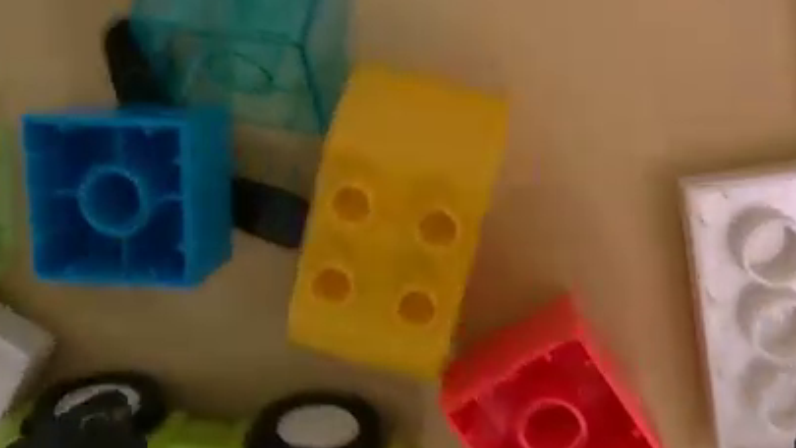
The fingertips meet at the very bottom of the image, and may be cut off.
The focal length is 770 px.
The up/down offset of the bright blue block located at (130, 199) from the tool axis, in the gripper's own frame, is 0.2cm up.
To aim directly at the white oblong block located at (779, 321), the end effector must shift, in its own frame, down.
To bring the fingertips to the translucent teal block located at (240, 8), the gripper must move 4.0cm left, 3.7cm up and 6.5cm forward.
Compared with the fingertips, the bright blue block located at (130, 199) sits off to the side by 6.4cm left.
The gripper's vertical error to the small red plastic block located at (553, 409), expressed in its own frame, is 3.6cm down.
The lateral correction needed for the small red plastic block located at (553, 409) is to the right.
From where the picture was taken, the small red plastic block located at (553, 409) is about 14.8cm away.
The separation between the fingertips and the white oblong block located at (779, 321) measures 8.4cm.
